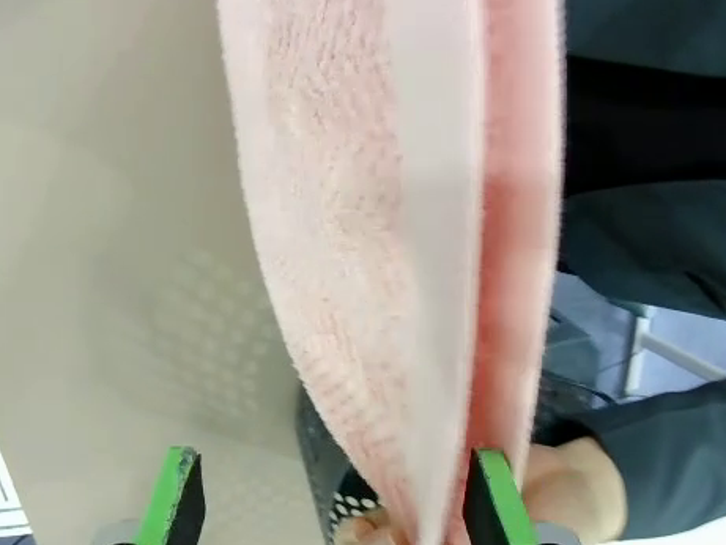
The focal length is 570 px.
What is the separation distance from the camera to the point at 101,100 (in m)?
0.441

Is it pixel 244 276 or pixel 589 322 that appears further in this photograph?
pixel 589 322

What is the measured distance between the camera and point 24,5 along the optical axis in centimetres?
39.6

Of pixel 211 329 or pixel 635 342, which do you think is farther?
pixel 635 342

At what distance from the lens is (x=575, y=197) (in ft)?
1.804

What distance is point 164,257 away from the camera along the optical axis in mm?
492

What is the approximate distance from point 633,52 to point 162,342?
51.0 cm

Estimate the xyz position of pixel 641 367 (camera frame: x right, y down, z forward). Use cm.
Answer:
(106.7, 34.4, 198.0)

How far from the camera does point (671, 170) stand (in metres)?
0.436

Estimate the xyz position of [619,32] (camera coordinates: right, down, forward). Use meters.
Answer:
(0.242, -0.226, 0.467)

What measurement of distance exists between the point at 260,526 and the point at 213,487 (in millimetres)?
79

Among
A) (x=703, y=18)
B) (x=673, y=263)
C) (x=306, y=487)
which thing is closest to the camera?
(x=703, y=18)

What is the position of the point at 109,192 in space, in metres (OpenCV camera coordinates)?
(-0.219, -0.072, 0.462)

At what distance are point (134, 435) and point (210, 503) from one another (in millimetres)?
116

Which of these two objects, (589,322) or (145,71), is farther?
(589,322)

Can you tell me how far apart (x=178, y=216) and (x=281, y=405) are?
0.710ft

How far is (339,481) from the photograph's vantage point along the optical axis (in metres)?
0.386

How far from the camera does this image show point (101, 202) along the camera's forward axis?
18.15 inches

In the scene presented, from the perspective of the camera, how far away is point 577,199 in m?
0.548

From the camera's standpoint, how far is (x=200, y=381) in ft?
1.739

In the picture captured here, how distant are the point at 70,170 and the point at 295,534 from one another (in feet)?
1.516

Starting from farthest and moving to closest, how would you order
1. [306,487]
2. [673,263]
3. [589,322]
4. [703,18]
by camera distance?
[589,322], [306,487], [673,263], [703,18]

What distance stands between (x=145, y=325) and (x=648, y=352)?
6.454 feet
